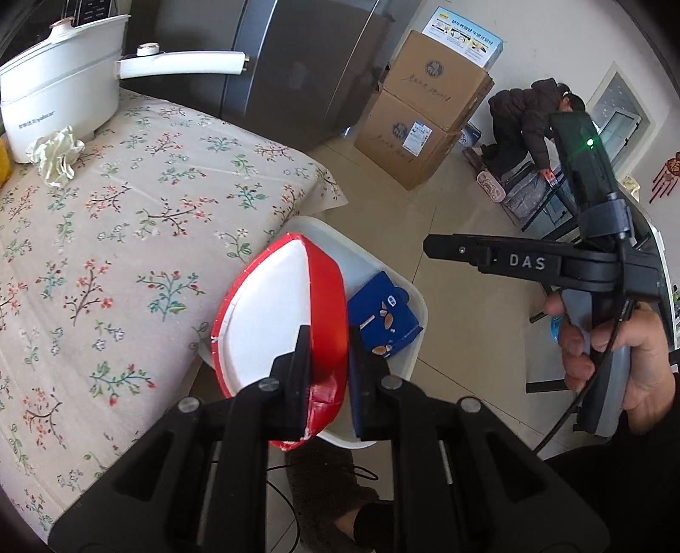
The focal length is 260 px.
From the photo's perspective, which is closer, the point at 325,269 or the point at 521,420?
the point at 325,269

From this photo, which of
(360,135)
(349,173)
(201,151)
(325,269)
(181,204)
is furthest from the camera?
(360,135)

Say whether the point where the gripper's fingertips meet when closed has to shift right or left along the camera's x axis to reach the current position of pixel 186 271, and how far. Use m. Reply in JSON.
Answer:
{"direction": "left", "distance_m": 0.112}

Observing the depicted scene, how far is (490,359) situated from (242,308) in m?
0.806

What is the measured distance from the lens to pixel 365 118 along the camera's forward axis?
1171mm

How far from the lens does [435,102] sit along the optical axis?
75.5 cm

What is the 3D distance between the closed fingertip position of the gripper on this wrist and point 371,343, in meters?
0.195

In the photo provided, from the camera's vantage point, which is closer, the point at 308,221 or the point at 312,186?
the point at 312,186

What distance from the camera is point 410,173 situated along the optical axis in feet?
3.173

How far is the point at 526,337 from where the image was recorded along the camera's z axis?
2.671 ft

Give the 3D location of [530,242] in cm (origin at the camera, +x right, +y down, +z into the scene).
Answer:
(9.9, -1.2, 10.0)

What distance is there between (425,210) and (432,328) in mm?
517

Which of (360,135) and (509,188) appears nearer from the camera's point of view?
(360,135)

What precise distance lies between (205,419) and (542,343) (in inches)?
51.55

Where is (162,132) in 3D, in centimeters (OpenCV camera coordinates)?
(-23.0, -18.8, 27.2)

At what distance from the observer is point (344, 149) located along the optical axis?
1.014m

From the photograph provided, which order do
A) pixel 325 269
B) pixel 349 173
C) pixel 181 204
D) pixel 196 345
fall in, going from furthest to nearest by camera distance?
pixel 349 173
pixel 181 204
pixel 196 345
pixel 325 269

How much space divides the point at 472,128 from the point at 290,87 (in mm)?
2068

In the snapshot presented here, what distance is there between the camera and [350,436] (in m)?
0.221

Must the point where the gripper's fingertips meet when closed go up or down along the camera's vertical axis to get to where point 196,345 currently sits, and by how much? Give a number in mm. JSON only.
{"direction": "down", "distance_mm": 21}

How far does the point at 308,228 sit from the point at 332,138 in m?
0.861

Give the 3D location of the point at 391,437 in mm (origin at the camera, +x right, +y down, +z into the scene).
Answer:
(19, 51, 65)

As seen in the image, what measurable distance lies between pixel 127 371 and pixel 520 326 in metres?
1.169

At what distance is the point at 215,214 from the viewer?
22.6 centimetres

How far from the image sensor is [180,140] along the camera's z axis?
272 millimetres

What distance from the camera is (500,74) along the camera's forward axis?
1.412 metres

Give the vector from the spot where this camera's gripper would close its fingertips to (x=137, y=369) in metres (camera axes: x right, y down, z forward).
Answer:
(-0.129, 0.033, 0.001)
